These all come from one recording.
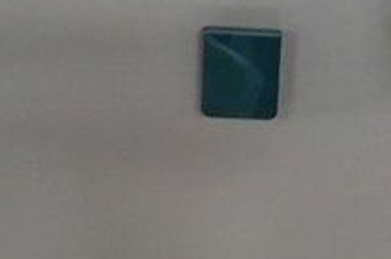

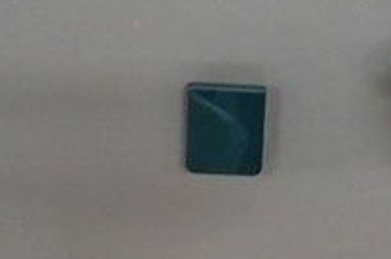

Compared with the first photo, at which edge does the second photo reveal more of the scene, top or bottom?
top

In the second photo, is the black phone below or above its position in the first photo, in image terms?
below

